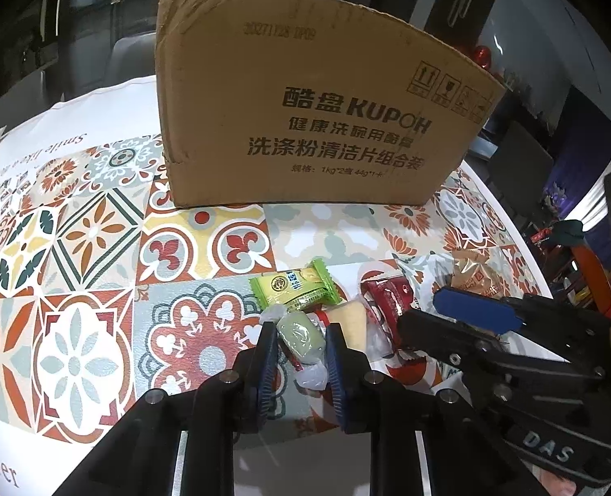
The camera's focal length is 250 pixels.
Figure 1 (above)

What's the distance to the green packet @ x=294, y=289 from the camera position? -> 13.6 centimetres
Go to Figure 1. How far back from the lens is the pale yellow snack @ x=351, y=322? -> 13.3 centimetres
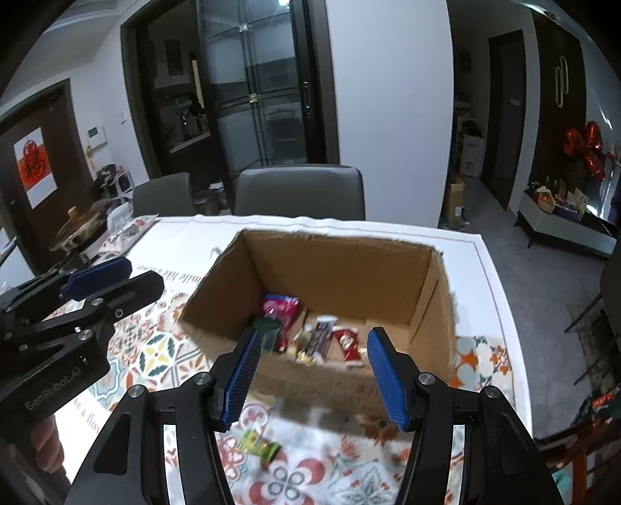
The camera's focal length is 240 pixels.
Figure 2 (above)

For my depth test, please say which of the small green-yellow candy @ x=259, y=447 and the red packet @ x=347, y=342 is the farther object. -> the red packet
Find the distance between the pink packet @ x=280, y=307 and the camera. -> 32.7 centimetres
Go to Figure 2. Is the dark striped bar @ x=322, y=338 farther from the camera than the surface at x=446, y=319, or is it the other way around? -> the dark striped bar @ x=322, y=338
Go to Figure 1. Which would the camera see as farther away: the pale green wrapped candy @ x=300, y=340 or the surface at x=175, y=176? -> the surface at x=175, y=176
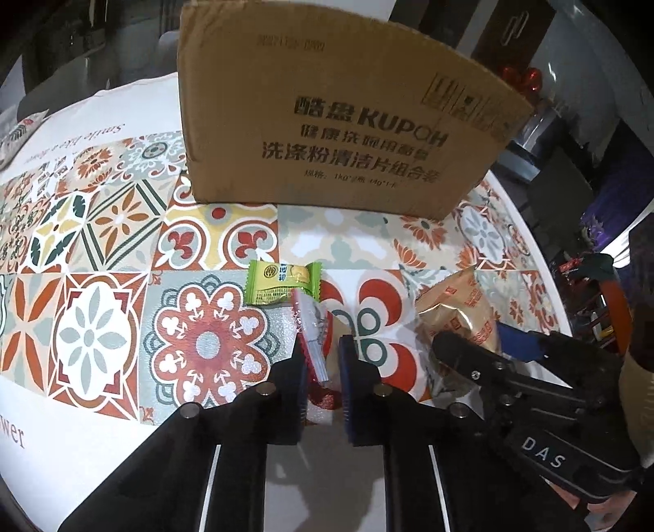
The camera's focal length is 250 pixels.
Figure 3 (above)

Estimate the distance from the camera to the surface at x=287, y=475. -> 10.4 centimetres
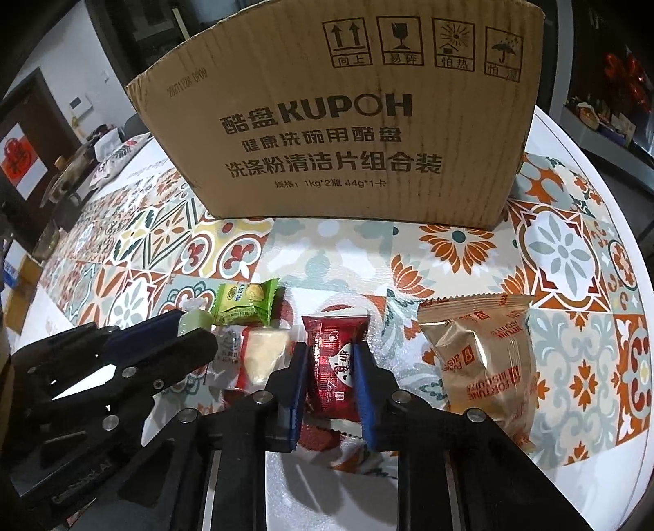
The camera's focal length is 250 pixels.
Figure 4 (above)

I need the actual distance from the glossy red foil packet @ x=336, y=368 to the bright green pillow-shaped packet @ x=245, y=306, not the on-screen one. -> 6.6 centimetres
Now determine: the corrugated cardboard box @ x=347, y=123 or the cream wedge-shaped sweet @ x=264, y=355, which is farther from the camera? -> the cream wedge-shaped sweet
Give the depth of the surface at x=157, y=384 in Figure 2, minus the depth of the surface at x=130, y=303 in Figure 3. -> 15.3 centimetres
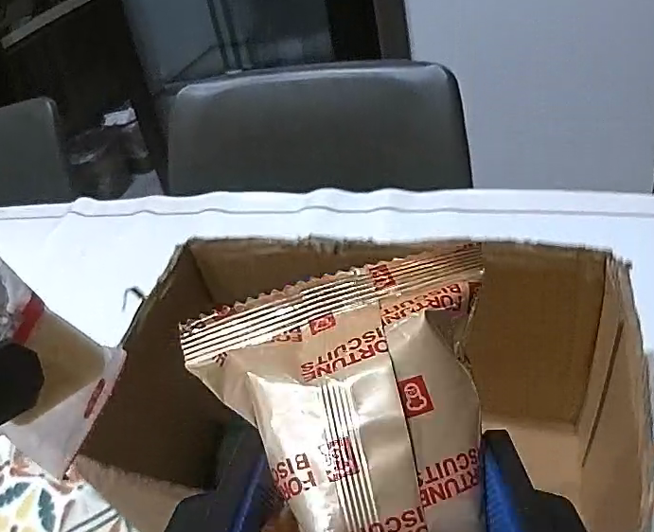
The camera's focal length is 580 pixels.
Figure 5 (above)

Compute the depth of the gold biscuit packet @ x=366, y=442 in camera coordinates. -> 9.7 centimetres
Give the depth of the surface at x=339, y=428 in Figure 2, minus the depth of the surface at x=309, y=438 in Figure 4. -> 12.3 centimetres
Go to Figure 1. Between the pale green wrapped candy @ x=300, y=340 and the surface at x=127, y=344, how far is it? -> 9.6 centimetres
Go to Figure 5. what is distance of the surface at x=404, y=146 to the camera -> 61.9 centimetres
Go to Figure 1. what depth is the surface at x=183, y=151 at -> 12.5 centimetres
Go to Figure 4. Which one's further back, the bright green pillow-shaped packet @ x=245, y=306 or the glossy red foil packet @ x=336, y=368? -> the bright green pillow-shaped packet
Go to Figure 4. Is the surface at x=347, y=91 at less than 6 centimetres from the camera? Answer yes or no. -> no
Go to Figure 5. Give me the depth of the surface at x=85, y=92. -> 232.4 centimetres
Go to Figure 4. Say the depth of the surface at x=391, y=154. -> 11.6 centimetres
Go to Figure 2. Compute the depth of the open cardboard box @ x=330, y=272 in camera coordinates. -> 28.7 centimetres
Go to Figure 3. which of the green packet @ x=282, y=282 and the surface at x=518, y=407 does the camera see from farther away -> the green packet @ x=282, y=282
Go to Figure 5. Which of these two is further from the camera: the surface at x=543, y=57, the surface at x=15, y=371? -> the surface at x=543, y=57
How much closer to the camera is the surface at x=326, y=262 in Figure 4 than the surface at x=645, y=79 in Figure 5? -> 96.5 centimetres
